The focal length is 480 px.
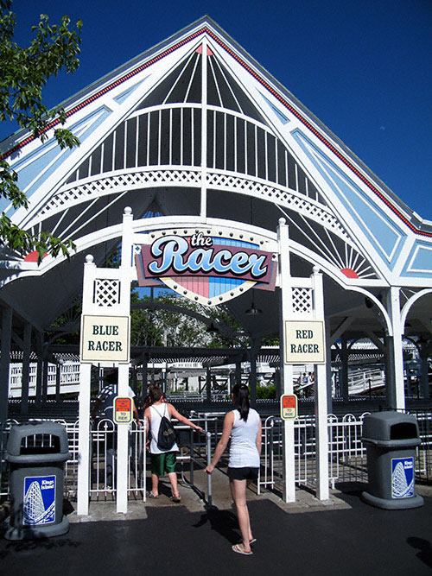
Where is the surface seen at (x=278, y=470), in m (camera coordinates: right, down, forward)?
(1.20, 3.49, 9.16)

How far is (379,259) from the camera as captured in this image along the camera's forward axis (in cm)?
1097

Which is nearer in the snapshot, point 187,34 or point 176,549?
point 176,549

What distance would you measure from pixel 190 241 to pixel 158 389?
8.20 ft

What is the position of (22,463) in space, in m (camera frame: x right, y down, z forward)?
(-2.37, 2.14, 5.84)

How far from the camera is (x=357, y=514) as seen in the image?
22.4ft

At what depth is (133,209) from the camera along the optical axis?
16344mm

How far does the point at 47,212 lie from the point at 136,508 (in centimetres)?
543

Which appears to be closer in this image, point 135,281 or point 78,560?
point 78,560

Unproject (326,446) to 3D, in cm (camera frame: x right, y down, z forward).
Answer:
(178, 257, 773)

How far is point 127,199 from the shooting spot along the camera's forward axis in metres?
14.6

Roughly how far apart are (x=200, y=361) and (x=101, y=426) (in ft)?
68.7

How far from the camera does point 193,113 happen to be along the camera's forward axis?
35.8 feet

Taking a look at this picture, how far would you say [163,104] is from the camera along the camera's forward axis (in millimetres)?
9867

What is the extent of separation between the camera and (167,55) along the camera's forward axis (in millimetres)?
10156

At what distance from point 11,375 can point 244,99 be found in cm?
2472

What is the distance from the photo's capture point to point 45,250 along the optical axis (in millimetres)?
6281

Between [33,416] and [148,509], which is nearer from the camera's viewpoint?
[148,509]

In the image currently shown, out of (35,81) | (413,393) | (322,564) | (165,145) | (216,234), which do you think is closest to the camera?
(322,564)

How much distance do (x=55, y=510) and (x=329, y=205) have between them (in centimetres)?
793

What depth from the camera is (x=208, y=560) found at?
5152mm

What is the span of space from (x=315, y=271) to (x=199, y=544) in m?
4.68

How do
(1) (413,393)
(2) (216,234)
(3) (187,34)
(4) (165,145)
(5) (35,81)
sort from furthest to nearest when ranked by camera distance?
(1) (413,393), (4) (165,145), (3) (187,34), (2) (216,234), (5) (35,81)
